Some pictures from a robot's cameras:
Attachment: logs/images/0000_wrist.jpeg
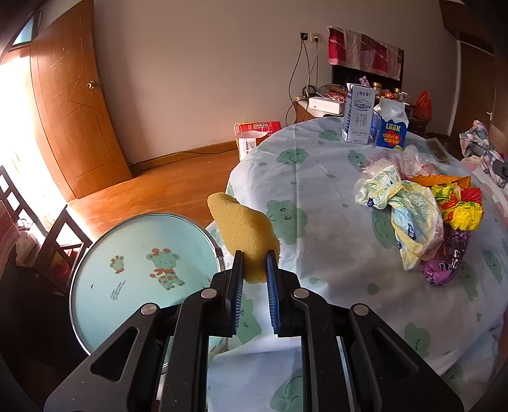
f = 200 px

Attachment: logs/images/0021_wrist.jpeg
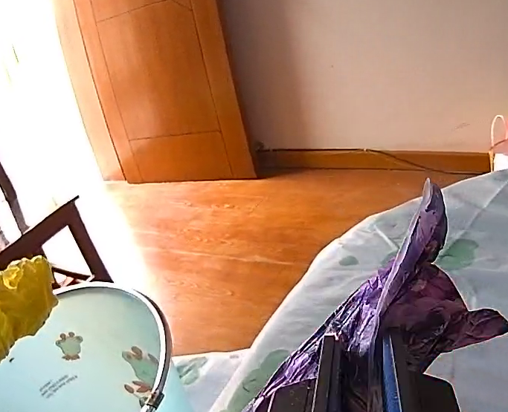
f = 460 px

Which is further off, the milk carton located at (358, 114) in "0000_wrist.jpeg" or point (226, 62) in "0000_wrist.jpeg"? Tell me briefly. point (226, 62) in "0000_wrist.jpeg"
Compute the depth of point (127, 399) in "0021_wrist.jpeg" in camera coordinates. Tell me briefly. 17.8 in or so.
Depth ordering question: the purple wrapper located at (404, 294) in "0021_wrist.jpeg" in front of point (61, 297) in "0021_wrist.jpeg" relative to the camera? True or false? true
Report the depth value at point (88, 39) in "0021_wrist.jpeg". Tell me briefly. 80.9 in.
